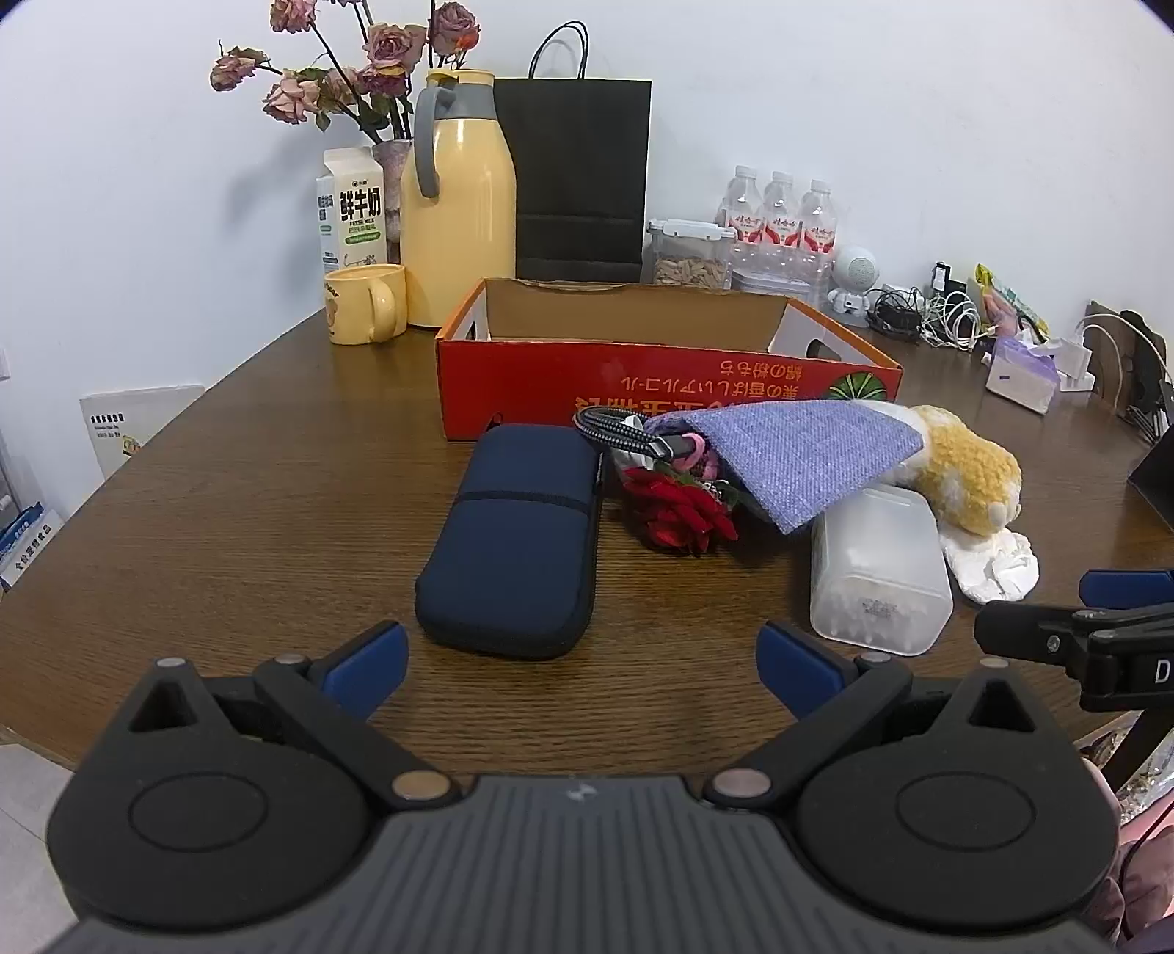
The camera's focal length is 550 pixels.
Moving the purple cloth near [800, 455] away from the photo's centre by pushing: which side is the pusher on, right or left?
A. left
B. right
A
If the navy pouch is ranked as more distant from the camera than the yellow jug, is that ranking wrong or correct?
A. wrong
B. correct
A
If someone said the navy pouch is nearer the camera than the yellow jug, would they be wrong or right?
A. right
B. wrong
A
